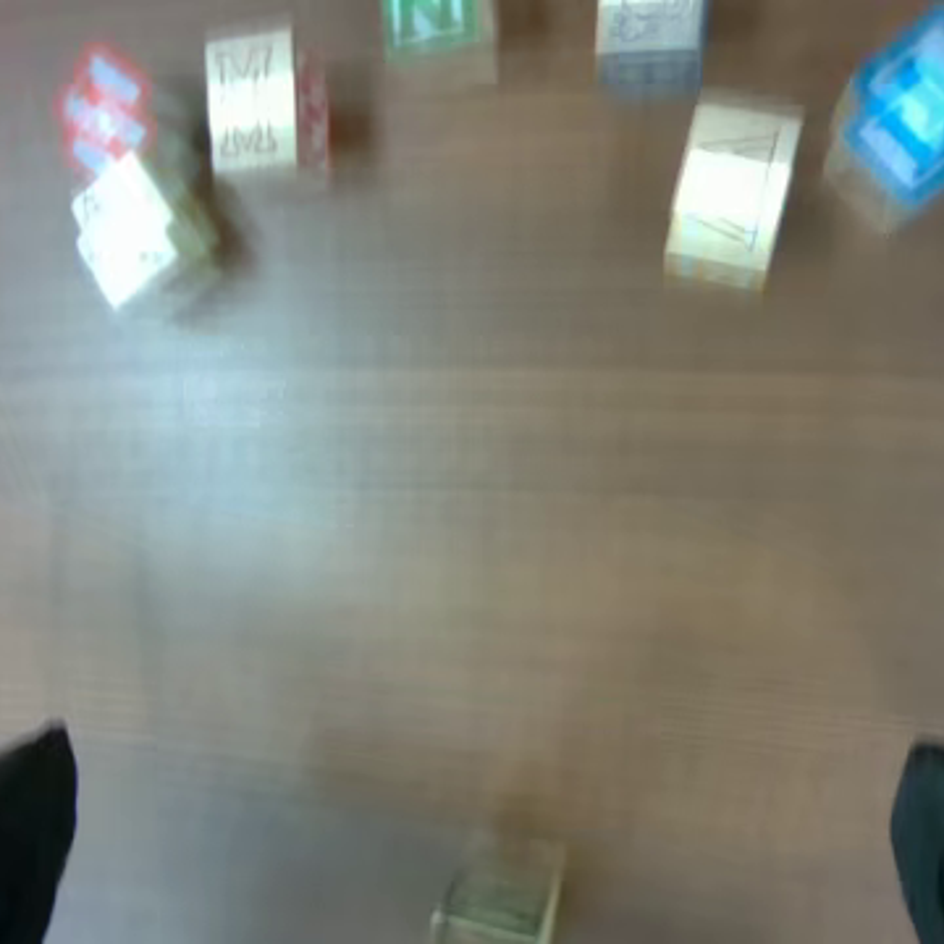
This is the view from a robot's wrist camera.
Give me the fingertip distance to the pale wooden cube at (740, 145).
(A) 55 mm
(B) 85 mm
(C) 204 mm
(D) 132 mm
(C) 204 mm

